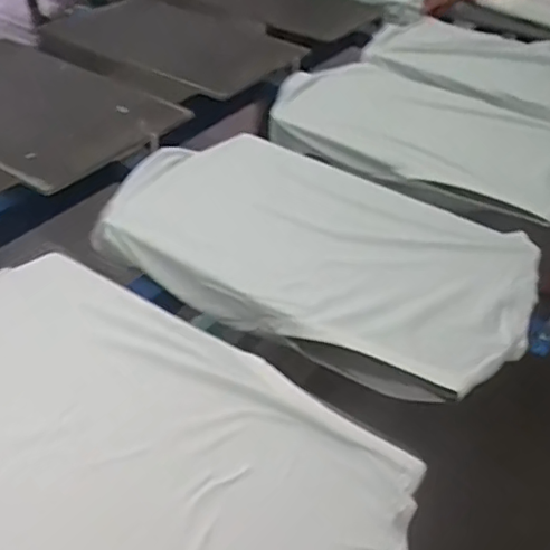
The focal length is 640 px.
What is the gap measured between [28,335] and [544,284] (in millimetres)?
1934

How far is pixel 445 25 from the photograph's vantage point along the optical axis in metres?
2.027

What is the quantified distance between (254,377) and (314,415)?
0.090m

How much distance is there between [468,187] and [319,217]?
349mm

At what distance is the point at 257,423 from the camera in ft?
2.449

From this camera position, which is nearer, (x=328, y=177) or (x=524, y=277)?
(x=524, y=277)

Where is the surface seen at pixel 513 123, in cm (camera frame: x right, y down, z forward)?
(53.1, -33.7, 143.5)

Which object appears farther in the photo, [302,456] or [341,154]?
[341,154]

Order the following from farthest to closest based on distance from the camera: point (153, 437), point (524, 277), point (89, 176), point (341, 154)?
point (341, 154), point (89, 176), point (524, 277), point (153, 437)

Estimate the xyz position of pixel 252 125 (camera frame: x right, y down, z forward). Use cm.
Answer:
(-4.9, -32.1, 138.0)

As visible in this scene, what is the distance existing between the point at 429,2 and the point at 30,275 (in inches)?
65.94

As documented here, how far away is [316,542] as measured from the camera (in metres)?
0.655

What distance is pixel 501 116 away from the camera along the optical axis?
1.451 meters

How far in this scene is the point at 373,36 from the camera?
75.64 inches

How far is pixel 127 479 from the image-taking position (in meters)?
0.700

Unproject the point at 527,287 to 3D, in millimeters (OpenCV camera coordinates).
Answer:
(400, 20, 1029)

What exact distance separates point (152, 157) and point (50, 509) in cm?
70.2

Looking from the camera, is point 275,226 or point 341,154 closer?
point 275,226

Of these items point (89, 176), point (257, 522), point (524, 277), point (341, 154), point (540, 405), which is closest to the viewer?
point (257, 522)

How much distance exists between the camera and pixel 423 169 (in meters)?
1.263

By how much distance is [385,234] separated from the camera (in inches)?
43.52

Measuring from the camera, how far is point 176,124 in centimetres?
136.0

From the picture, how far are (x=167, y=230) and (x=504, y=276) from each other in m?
0.565
